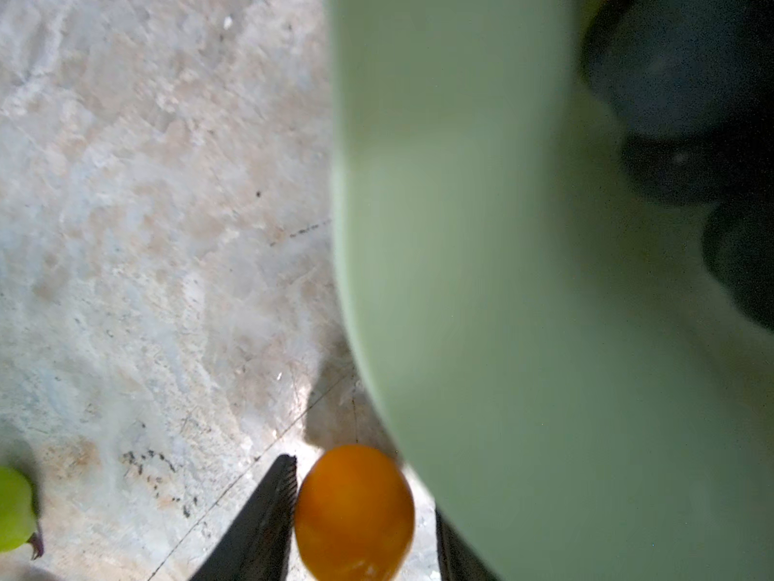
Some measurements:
[INFO] fingertips → the small round plastic orange located at [353, 523]: 18 millimetres
